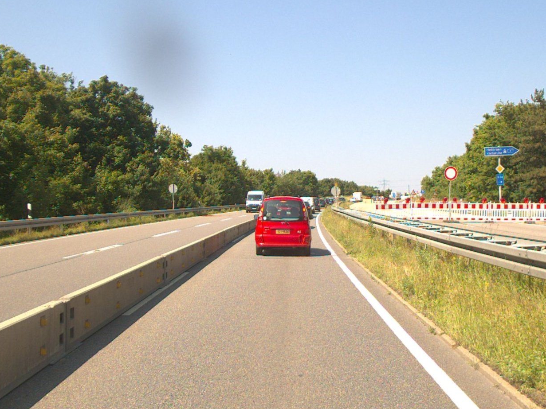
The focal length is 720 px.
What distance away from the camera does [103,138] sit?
214 ft

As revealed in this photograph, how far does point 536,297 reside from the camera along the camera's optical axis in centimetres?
844

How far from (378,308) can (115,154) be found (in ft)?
184

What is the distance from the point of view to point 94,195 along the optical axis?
163 feet

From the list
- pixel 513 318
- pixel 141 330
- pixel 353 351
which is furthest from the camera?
pixel 141 330

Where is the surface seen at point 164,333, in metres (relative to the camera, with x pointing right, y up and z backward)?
(-1.27, -1.45, -8.46)

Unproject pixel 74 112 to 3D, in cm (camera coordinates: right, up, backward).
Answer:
(-1732, 764, -6300)

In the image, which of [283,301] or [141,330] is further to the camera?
[283,301]

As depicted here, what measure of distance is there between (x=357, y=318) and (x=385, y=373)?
3.11 m

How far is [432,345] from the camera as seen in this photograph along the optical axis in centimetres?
768

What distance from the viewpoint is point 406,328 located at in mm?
8757

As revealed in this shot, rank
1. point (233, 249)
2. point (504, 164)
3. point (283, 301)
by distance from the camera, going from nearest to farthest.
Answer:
point (283, 301) → point (233, 249) → point (504, 164)

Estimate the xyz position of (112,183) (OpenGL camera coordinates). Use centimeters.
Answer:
(-1333, 164, -6011)

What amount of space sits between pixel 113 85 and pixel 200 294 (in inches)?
2262

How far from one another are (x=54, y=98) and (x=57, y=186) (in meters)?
7.79

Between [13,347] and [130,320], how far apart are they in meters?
3.60

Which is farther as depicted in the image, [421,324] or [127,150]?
[127,150]

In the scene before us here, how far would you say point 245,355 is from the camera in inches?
282

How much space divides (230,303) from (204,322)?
1.68 m

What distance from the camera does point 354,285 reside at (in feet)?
44.0

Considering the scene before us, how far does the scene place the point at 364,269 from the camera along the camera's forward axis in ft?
54.2

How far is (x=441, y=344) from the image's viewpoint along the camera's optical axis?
786cm

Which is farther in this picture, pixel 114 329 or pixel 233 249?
pixel 233 249
